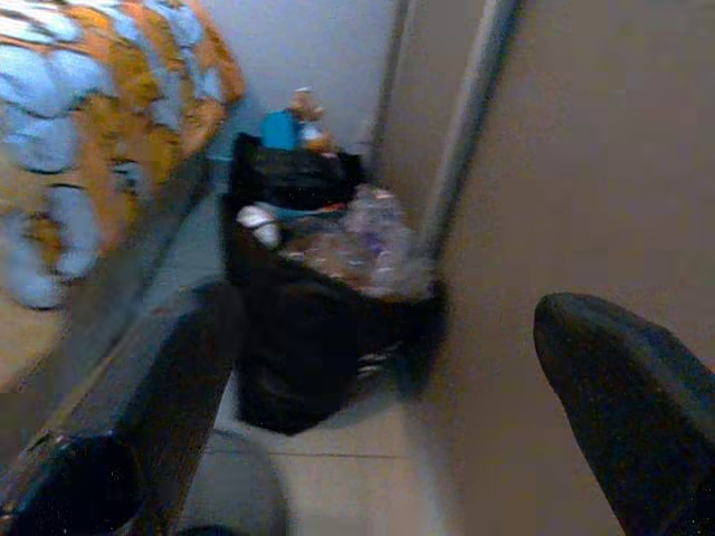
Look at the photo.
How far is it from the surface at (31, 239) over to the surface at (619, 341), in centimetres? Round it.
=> Straight line: 62 cm.
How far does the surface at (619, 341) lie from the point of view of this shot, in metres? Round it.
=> It's roughly 0.07 m from the lens.
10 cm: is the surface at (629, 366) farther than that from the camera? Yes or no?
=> no
